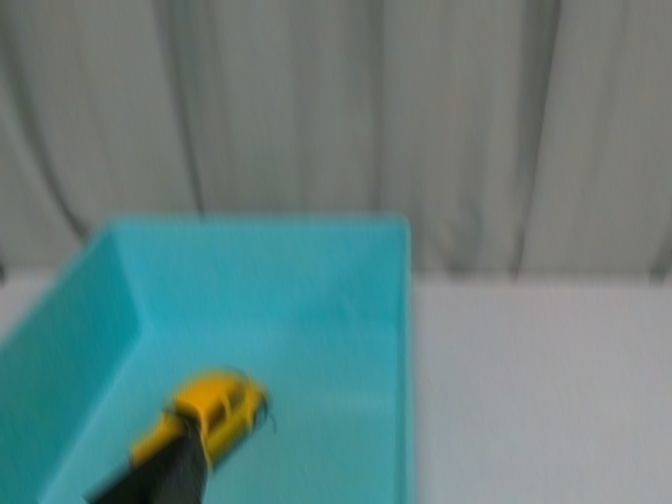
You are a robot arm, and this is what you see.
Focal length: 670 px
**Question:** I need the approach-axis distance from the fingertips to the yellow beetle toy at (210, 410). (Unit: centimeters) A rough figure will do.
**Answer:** 24 centimetres ahead.

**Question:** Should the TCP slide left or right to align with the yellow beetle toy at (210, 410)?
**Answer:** left

